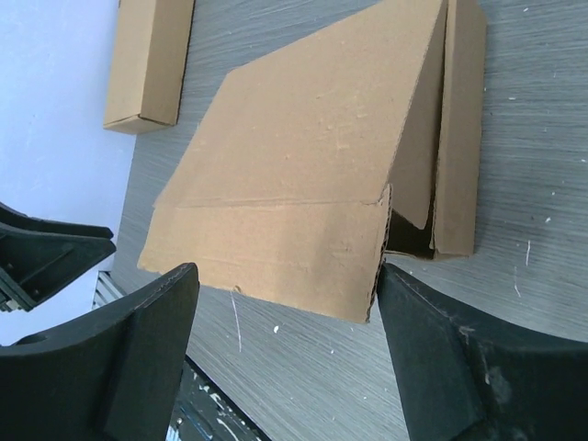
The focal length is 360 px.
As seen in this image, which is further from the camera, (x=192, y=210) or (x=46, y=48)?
(x=46, y=48)

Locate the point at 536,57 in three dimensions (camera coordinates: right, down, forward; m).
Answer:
(0.172, -0.117, 0.249)

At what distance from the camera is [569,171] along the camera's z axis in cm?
23.0

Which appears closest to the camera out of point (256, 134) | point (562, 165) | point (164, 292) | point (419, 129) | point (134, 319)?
point (134, 319)

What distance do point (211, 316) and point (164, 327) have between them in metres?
0.397

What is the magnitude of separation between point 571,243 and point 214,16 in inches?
22.21

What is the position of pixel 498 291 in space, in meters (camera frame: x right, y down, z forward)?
(0.147, 0.047, 0.251)

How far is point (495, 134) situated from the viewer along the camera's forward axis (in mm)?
262

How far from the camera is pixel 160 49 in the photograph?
0.590 m

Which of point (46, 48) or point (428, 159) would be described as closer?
point (428, 159)

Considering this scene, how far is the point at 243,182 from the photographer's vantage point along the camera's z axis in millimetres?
270

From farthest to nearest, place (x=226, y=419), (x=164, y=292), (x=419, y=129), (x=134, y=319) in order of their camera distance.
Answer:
(x=226, y=419) > (x=419, y=129) > (x=164, y=292) > (x=134, y=319)

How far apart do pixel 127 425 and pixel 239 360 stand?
37.6 cm

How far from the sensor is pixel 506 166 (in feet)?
0.837

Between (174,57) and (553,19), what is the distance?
538mm

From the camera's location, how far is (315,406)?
354 mm

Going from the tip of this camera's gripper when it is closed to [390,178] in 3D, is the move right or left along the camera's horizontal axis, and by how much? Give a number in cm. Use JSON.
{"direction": "right", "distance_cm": 5.2}

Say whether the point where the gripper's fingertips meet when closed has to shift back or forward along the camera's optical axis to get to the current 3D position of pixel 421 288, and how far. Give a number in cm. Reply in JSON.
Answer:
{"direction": "back", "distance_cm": 3.9}

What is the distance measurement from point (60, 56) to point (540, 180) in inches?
31.24

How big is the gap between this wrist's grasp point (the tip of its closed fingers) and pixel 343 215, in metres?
0.050

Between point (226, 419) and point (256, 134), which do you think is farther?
point (226, 419)

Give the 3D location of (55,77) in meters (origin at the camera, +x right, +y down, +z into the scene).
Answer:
(-0.440, -0.278, 0.673)

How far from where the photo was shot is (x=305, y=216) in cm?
20.3

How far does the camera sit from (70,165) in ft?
2.363

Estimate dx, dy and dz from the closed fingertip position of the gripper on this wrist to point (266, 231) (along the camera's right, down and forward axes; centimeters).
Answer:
(-1.1, -1.3, 7.2)

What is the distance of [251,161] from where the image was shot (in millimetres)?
276
